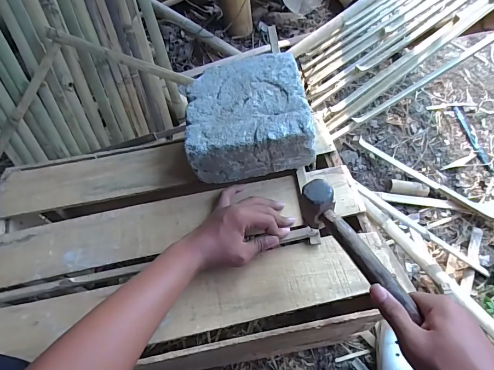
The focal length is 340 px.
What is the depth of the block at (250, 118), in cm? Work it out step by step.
Opposite edges: (186, 120), (314, 120)
Actual size ~ 21.3 cm
Size in pixels = 314 - 186 = 128 px
Depth = focal length * actual size / size in pixels = 340 * 21.3 / 128 = 56.6 cm
